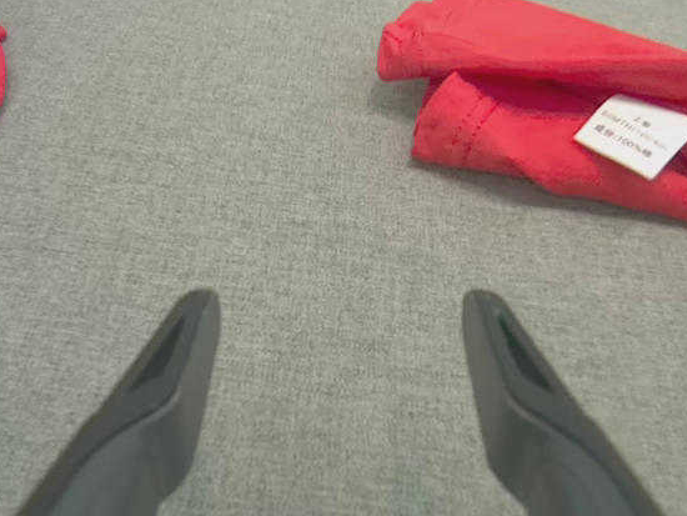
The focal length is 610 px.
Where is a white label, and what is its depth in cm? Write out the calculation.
Position in the image: (636, 131)
Edge pixels: (598, 110), (678, 150)
Apparent span = sqrt((678 - 598)^2 + (150 - 110)^2) = 89 px
Physical span: about 2.5 cm
Depth = focal length * physical span / apparent span = 610 * 2.5 / 89 = 17.1 cm
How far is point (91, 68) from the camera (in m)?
0.218
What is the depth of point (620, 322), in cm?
16.4
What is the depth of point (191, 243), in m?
0.169
